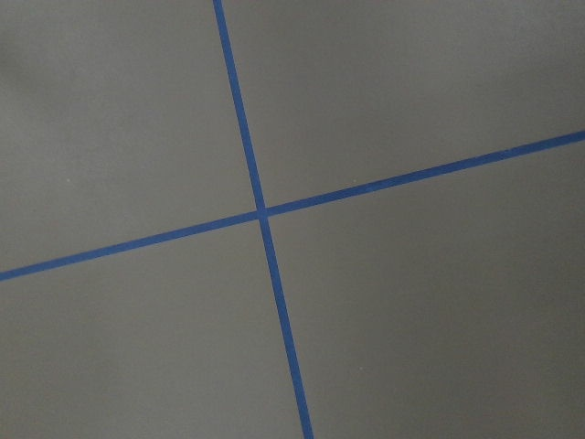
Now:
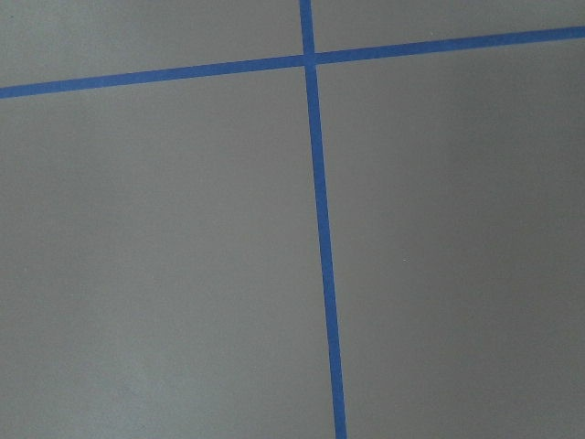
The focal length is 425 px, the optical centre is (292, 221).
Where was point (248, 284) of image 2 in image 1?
[235, 404]
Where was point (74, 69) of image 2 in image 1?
[84, 244]
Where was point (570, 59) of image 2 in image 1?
[470, 184]
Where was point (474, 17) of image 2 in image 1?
[386, 163]
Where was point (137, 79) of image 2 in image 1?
[132, 246]
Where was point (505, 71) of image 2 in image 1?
[418, 201]
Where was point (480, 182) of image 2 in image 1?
[414, 293]
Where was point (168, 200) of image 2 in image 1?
[164, 340]
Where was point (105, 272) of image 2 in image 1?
[119, 406]
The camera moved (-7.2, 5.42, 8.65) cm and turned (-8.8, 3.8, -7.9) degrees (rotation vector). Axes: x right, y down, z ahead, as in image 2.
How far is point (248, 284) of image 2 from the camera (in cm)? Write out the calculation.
Match in image 1: (235, 404)
Lens distortion: small
With the camera's turn undone = (235, 404) rotated by (8.8, -3.8, 7.9) degrees = (190, 322)
Parallax in x = 190 - 248 = -58 px
Pixels from centre = 190 - 292 = -102 px
Depth = (focal length * move right - pixels from centre * move ahead) / parallax = (425 * (-7.2) - (-102) * 8.65) / (-58) = (-3060 - (-882.3)) / (-58) = -2177.7 / (-58) = 37.5 cm
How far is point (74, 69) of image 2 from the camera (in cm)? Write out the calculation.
Match in image 1: (84, 244)
Lens distortion: small
With the camera's turn undone = (84, 244) rotated by (8.8, -3.8, 7.9) degrees = (49, 146)
Parallax in y = 146 - 69 = 77 px
Pixels from centre = 146 - 221 = -75 px
Depth = (focal length * move down - pixels from centre * move ahead) / parallax = (425 * 5.42 - (-75) * 8.65) / 77 = (2303.5 - (-648.75)) / 77 = 2952.25 / 77 = 38.3 cm
